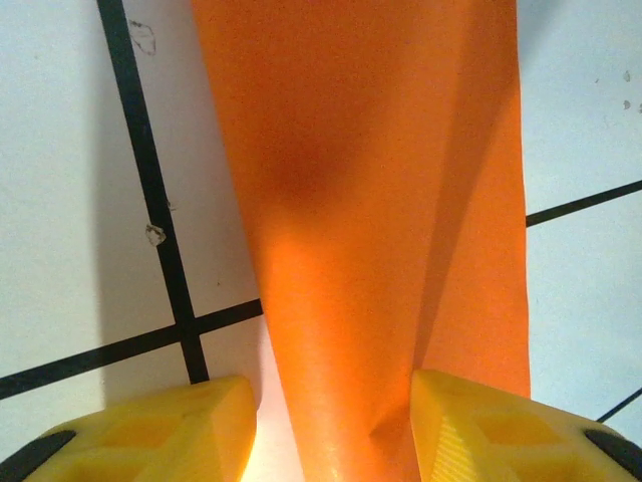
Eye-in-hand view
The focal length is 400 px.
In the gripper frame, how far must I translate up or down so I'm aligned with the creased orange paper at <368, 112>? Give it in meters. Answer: 0.059 m up
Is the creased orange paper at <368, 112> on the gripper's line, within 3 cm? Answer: no
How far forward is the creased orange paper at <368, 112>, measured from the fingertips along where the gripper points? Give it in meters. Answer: approx. 0.021 m
